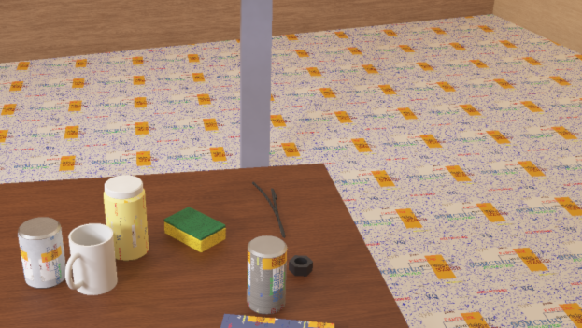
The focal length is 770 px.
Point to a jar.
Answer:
(126,216)

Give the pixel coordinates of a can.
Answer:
(266, 275)

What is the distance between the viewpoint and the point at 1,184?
1692 mm

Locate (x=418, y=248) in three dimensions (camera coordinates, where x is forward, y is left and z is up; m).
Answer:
(2.821, -0.463, -0.305)

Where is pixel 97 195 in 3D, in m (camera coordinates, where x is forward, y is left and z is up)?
(1.660, 0.422, -0.069)

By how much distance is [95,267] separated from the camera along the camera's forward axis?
1.317 meters

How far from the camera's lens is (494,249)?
282.7cm

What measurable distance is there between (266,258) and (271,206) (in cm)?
38.5

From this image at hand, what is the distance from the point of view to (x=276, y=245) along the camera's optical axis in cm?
128.1

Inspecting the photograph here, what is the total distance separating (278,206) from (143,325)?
18.48 inches

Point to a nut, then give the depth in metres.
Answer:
(301,265), 1.409 metres

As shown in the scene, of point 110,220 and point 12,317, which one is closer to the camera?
point 12,317

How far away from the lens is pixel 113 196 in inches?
54.19

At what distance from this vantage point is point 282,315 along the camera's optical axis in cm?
131.0

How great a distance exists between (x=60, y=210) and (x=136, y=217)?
28.2 centimetres

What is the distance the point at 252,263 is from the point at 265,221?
0.321 m

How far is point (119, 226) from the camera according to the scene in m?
1.399

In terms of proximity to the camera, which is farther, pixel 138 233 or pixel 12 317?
pixel 138 233

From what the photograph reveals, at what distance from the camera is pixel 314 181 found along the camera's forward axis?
174.8cm
